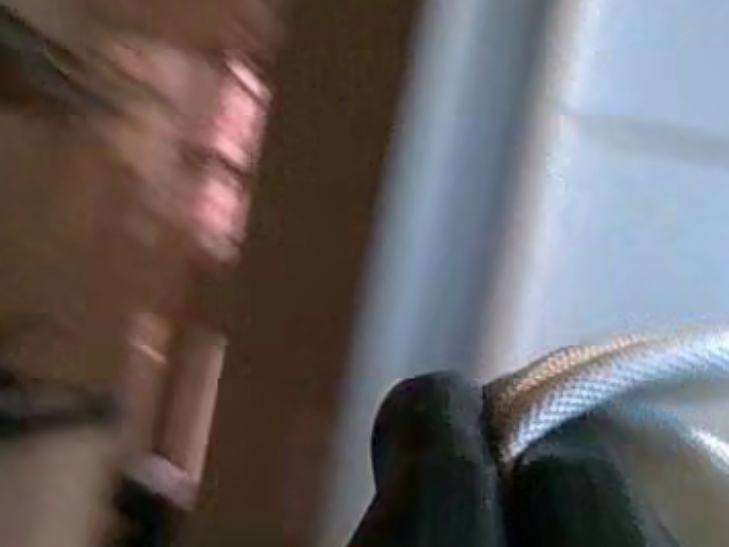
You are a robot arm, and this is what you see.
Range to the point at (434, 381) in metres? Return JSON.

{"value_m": 0.09}

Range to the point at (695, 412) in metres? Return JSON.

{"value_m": 0.09}

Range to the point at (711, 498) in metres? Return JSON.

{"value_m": 0.09}

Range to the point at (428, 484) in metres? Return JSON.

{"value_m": 0.07}

